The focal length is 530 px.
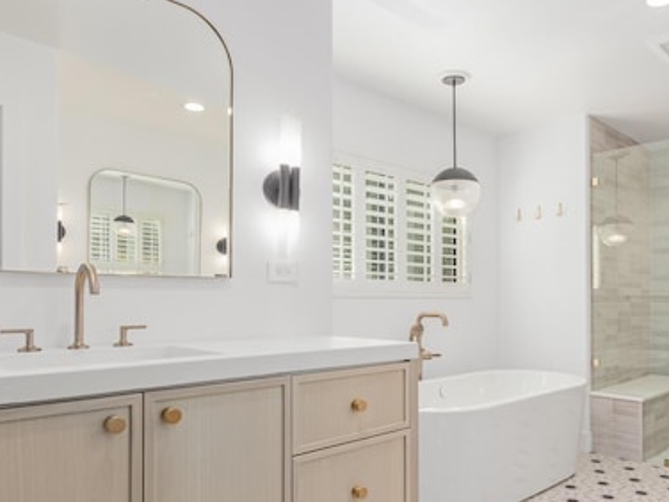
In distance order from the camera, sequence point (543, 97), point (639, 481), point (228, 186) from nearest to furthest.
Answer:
point (228, 186) → point (639, 481) → point (543, 97)

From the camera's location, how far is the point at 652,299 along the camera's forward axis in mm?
3959

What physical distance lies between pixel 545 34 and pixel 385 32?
828 millimetres

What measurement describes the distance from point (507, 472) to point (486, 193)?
2309 millimetres

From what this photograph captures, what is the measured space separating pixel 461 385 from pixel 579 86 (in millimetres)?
2125

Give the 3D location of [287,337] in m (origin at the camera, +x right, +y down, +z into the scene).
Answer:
(-0.17, 0.33, 2.05)

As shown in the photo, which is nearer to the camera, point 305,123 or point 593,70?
point 305,123

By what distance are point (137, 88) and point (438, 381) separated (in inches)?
101

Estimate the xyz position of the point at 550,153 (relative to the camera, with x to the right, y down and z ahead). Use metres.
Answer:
(1.67, -0.74, 3.99)

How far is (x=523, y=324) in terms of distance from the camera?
4.03m

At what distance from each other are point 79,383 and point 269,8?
160 centimetres

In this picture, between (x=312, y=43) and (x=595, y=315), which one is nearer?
(x=312, y=43)

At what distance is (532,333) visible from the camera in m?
3.95

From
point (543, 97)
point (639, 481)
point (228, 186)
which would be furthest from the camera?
point (543, 97)

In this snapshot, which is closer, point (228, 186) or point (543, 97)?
point (228, 186)

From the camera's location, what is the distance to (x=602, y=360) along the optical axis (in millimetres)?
3729

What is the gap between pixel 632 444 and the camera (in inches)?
133

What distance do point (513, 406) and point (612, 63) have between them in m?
2.04

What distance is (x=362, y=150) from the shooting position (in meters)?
3.51

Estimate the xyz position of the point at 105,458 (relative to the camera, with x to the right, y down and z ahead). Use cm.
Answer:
(-46, 43, 113)

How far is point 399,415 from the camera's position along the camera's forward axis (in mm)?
1639

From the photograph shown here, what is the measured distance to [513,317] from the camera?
13.5ft

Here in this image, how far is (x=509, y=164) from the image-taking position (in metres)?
4.29
